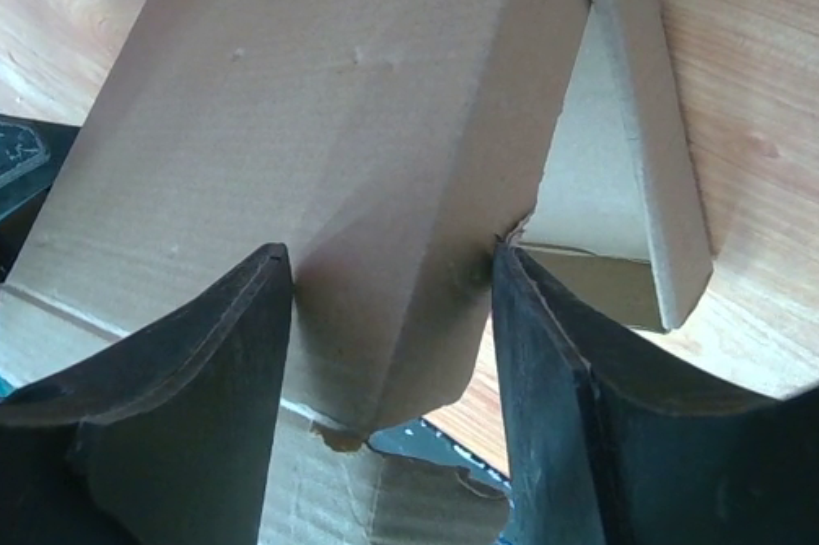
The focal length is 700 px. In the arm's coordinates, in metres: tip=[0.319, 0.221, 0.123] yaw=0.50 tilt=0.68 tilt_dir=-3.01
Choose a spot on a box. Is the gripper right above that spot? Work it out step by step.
Box: at (393, 82)
Going straight down, the gripper lands at: (360, 259)
Gap right in the image: about -0.014 m, after correcting for the viewing angle (in raw pixels, the point is right of the landing spot)
Gap up in the image: about 0.024 m
Image right, in the arm's axes = (cos(yaw), sin(yaw)) = (cos(0.50), sin(0.50)) = (0.878, 0.479)
Image up, in the arm's axes = (-sin(yaw), cos(yaw)) = (-0.479, 0.878)
Move = gap right * image right + gap up * image up = -0.014 * (0.878, 0.479) + 0.024 * (-0.479, 0.878) = (-0.024, 0.014) m
Goal = tip + move = (0.319, 0.221) + (-0.024, 0.014) = (0.295, 0.235) m
Distance to move = sqrt((-0.024)^2 + 0.014^2) = 0.028 m
Lined up (within 0.02 m)? 0.028 >= 0.02, so no
